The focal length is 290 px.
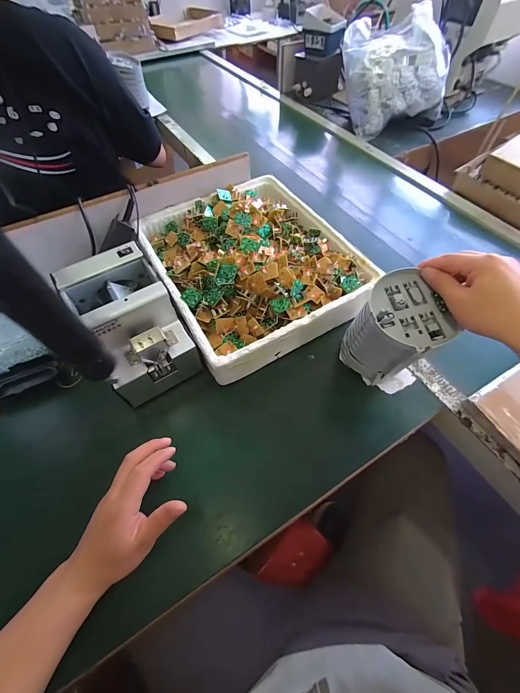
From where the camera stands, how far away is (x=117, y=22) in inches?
56.73

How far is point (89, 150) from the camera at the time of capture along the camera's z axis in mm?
753

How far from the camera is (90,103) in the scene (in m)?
0.699

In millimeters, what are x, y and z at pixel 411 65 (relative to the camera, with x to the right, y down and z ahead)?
(463, -862, 890)

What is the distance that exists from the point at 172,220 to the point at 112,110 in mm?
413

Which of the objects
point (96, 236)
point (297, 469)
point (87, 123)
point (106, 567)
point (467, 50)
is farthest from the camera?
point (467, 50)

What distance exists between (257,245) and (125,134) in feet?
2.041

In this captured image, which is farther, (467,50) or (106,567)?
(467,50)

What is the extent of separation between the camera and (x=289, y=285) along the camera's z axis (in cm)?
46.7

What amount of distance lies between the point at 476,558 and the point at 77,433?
4.563ft

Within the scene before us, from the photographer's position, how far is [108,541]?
0.959 ft

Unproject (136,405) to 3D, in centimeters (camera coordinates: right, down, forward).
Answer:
(-18.8, 9.0, 44.0)

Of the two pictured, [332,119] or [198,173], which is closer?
[198,173]

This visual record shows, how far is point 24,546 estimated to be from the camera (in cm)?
42.8

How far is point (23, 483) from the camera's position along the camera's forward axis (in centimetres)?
44.5

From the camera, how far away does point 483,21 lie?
3.204 ft

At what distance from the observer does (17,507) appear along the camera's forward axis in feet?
1.420

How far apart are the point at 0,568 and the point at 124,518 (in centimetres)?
27.6

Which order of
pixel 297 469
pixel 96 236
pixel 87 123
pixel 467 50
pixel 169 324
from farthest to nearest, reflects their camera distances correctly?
pixel 467 50, pixel 87 123, pixel 96 236, pixel 297 469, pixel 169 324

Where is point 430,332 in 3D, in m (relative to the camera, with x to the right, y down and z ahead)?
(0.197, -0.016, 0.336)

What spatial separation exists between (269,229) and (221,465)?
432 mm

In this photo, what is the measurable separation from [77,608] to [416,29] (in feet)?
5.046
